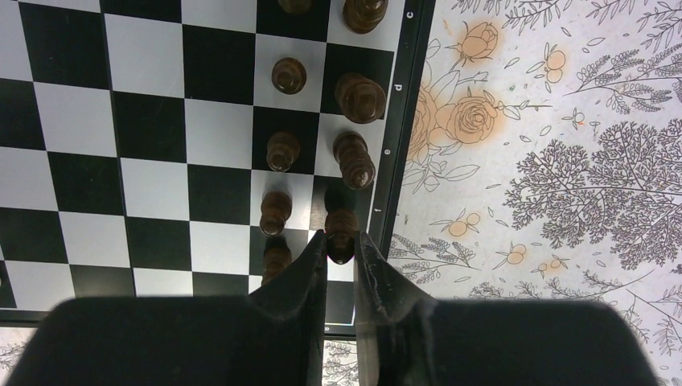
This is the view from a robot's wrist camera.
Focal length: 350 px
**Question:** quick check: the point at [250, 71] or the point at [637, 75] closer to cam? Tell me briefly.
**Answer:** The point at [250, 71] is closer.

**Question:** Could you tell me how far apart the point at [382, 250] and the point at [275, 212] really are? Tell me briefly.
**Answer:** Estimated: 6.8 cm.

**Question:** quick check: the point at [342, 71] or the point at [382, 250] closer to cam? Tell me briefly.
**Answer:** The point at [342, 71] is nearer.

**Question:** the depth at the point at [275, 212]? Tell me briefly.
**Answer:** Somewhere near 16.4 cm.

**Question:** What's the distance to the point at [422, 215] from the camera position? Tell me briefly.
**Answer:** 21.0 cm.

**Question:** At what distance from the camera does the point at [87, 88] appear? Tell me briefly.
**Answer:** Around 15.5 cm.

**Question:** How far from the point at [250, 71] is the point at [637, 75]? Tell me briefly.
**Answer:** The distance is about 20.6 cm.

